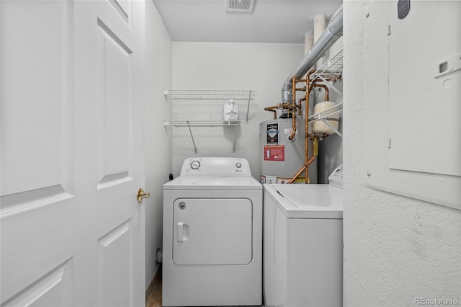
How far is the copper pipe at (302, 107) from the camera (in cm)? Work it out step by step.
Endpoints: (301, 97), (300, 117)
Physical span ≈ 22.4 cm
Span in pixels = √((301 - 300)² + (117 - 97)²) = 20 px
Focal length ≈ 200 px
Depth = focal length × physical span / span in pixels = 200 × 22.4 / 20 = 224.0 cm
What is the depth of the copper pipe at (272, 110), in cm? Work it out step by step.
Endpoints: (264, 108), (278, 108)
Physical span ≈ 16.5 cm
Span in pixels = 278 - 264 = 14 px
Depth = focal length × physical span / span in pixels = 200 × 16.5 / 14 = 235.7 cm
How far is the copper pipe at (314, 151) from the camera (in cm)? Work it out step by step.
Endpoints: (314, 137), (308, 166)
Physical span ≈ 28.7 cm
Span in pixels = √((314 - 308)² + (166 - 137)²) = 30 px
Depth = focal length × physical span / span in pixels = 200 × 28.7 / 30 = 191.3 cm
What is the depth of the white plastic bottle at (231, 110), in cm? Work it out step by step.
Endpoints: (230, 99), (230, 121)
Physical span ≈ 25.0 cm
Span in pixels = 121 - 99 = 22 px
Depth = focal length × physical span / span in pixels = 200 × 25.0 / 22 = 227.3 cm
